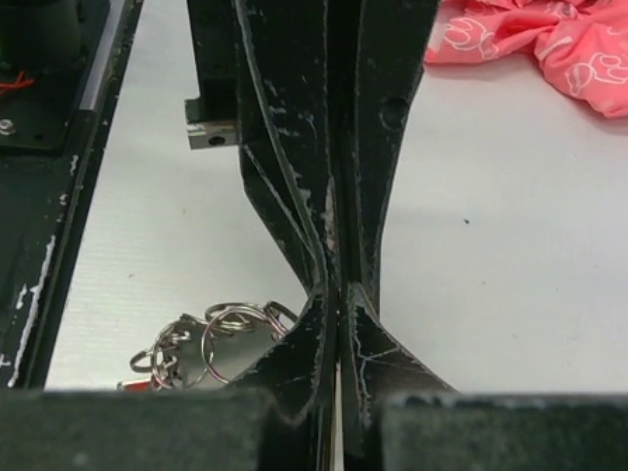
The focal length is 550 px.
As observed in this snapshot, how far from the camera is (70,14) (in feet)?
1.30

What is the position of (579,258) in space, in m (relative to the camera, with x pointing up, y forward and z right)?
(-0.018, 0.408, 0.204)

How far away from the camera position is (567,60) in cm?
51.9

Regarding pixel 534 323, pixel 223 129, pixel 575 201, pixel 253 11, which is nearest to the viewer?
pixel 253 11

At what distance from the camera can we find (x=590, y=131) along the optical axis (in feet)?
1.67

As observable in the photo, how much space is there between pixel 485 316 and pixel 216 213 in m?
0.20

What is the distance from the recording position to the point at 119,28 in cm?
48.1

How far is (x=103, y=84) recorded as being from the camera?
1.426 ft

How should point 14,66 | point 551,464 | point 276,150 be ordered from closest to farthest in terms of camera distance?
point 551,464
point 276,150
point 14,66

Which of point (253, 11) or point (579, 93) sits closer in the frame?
point (253, 11)

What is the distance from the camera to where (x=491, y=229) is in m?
0.41

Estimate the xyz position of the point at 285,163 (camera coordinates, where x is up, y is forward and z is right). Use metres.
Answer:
(0.019, 0.147, -0.008)

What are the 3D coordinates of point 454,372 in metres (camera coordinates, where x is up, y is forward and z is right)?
(-0.084, 0.334, 0.087)

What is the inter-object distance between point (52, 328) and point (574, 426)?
0.33 m

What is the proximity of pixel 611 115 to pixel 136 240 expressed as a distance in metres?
0.43

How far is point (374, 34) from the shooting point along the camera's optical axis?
0.431ft

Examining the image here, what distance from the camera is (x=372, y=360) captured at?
90 millimetres

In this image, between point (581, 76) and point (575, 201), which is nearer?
point (575, 201)

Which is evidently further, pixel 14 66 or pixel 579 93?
pixel 579 93

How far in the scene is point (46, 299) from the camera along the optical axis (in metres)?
0.32

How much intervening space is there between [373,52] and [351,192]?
38 mm

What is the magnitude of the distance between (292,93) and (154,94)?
0.33 meters

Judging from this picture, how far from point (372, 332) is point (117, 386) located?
0.770 feet
